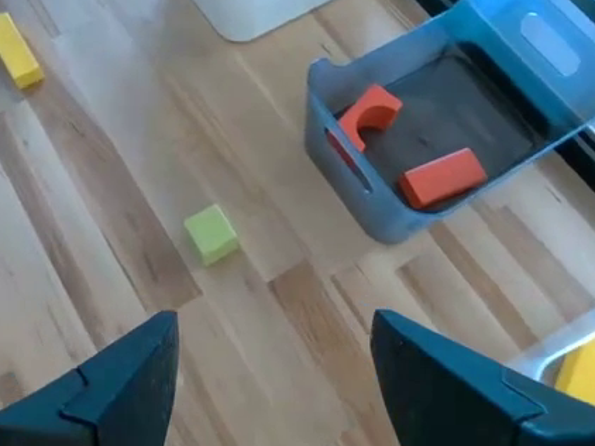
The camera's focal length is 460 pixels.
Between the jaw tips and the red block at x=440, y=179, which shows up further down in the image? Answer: The jaw tips.
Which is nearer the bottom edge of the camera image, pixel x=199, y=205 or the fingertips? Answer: The fingertips.
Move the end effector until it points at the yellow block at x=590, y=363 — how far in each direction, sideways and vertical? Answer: 9.3 in right / 5.1 in down.
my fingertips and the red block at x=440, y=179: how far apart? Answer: ~12.1 in.
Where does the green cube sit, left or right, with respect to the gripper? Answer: Left.
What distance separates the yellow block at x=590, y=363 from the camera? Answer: ~12.5 in.
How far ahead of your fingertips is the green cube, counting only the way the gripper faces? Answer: ~8.8 in.
